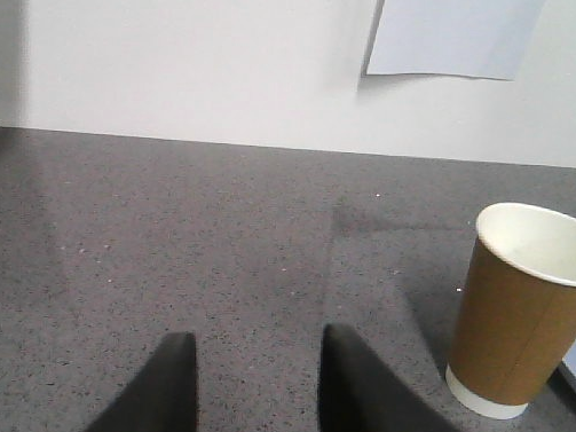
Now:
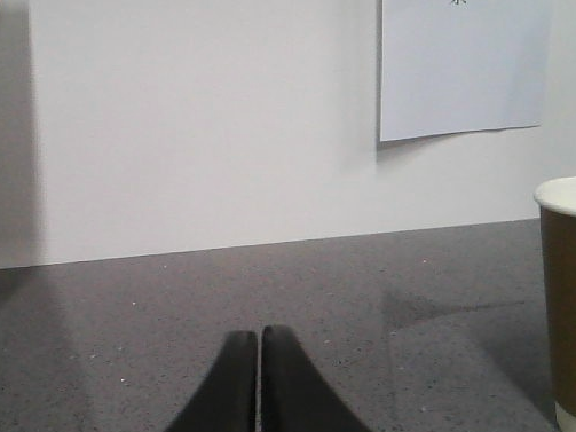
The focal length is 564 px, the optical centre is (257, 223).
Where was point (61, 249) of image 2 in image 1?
[42, 115]
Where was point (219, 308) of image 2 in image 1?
[194, 217]
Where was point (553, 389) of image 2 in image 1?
[449, 353]
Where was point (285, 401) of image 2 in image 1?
on the gripper
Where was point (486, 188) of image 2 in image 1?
[449, 128]
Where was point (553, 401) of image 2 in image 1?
[447, 362]
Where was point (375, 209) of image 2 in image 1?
[346, 130]
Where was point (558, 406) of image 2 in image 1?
[449, 368]
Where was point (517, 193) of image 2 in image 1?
[474, 137]
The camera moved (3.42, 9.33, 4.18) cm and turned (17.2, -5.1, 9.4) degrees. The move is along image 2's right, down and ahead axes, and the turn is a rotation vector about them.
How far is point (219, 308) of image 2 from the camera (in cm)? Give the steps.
Same point in image 1: (194, 217)
Lens distortion: small
Without the rotation = (194, 217) rotated by (-17.2, 5.1, -9.4) degrees = (257, 397)
Shift in y = 397 - 308 = 89 px
Pixels from centre = 397 - 223 = 174 px
Depth = (focal length · move down - pixels from centre · move ahead) / shift = (564 · 9.33 - 174 · 4.18) / 89 = (5262.12 - 727.32) / 89 = 4534.8 / 89 = 51.0 cm
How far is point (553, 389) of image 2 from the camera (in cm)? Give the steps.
Same point in image 1: (449, 353)
Lens distortion: small
Without the rotation = (449, 353) rotated by (-17.2, 5.1, -9.4) degrees = (572, 514)
Shift in y = 514 - 389 = 125 px
Pixels from centre = 514 - 223 = 291 px
Depth = (focal length · move down - pixels from centre · move ahead) / shift = (564 · 9.33 - 291 · 4.18) / 125 = (5262.12 - 1216.38) / 125 = 4045.74 / 125 = 32.4 cm
